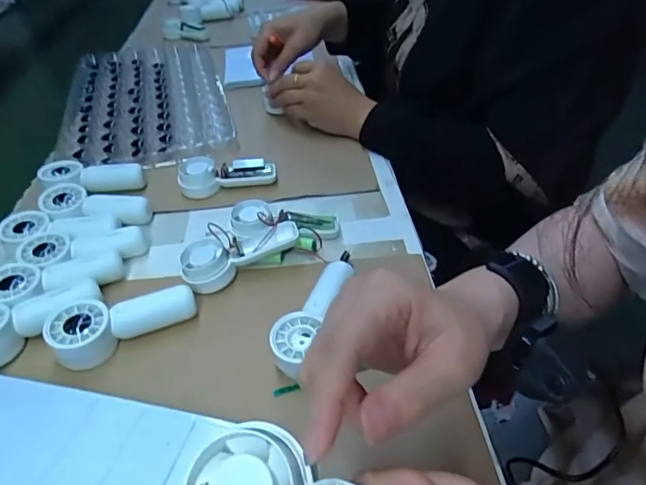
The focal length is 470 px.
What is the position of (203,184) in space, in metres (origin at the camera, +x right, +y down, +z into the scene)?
(-0.134, -0.064, 0.522)

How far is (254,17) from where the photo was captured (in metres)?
0.930

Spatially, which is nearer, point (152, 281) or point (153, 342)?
point (153, 342)

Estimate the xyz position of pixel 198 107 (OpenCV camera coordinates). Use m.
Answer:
(-0.183, -0.198, 0.683)

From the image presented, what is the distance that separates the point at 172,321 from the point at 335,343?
245mm

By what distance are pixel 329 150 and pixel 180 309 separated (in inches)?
12.33

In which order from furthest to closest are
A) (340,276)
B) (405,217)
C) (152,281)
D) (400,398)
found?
(405,217) → (152,281) → (340,276) → (400,398)

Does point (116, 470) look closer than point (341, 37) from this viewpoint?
Yes

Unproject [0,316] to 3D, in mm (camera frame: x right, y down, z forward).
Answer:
(-256, 59, 369)

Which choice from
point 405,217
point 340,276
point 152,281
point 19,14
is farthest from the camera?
point 19,14

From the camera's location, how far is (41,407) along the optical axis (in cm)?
32.5

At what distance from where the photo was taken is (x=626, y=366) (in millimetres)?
411

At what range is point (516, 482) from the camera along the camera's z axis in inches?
16.44

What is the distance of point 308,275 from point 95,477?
23.4 centimetres

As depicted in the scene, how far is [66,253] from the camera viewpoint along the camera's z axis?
433mm

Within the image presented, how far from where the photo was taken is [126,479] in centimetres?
28.3

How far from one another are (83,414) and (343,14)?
0.606m

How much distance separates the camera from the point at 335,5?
676 millimetres

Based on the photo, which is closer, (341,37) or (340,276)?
(340,276)

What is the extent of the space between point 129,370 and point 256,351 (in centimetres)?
10.8

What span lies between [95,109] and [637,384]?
74.6 cm

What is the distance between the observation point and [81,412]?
31.8 cm

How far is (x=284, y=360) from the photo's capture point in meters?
0.335
